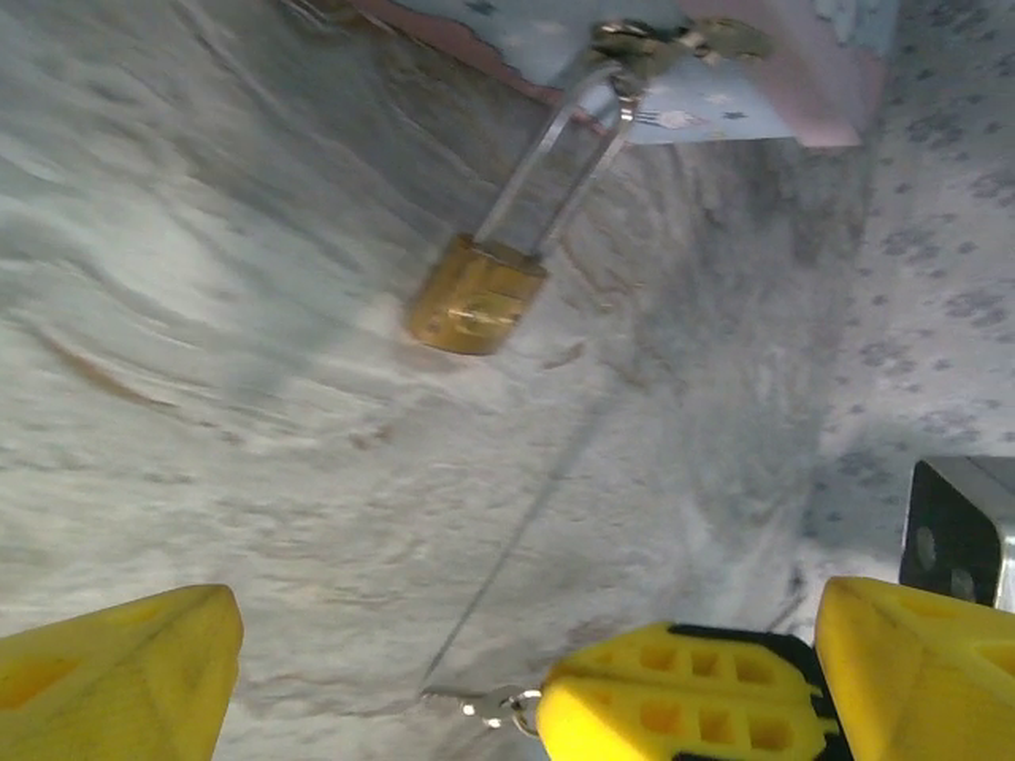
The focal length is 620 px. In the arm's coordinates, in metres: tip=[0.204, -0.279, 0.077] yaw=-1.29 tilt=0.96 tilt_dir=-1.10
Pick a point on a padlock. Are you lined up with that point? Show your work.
Padlock: at (476, 295)
Spot straight below the gripper: (275, 501)
Offset right in the image ≈ 0.042 m
Offset up in the image ≈ 0.039 m
Image right, in the arm's axes = (cos(yaw), sin(yaw)) = (cos(-1.29), sin(-1.29)) = (0.277, -0.961)
Image up, in the arm's axes = (-sin(yaw), cos(yaw)) = (0.961, 0.277)
Move = offset right × image right + offset up × image up = 0.042 × (0.277, -0.961) + 0.039 × (0.961, 0.277) = (0.049, -0.030) m
New position = tip + move = (0.204, -0.279) + (0.049, -0.030) = (0.253, -0.309) m
Length of the move = √(0.049² + (-0.030)²) = 0.057 m
Lined up (within 0.02 m)? 0.057 ≥ 0.02, so no
